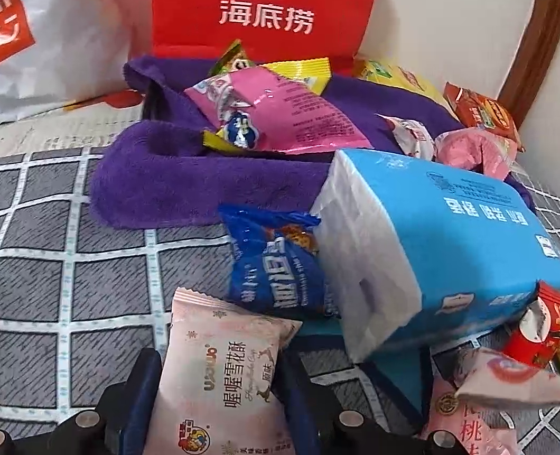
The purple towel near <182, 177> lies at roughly 14.7 centimeters from the camera.
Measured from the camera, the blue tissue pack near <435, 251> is 11.1 centimeters away.
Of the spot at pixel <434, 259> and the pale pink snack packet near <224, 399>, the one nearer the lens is the pale pink snack packet near <224, 399>.
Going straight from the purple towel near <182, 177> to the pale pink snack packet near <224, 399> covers 10.1 centimeters.
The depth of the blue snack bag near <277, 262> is 13.4 centimeters.
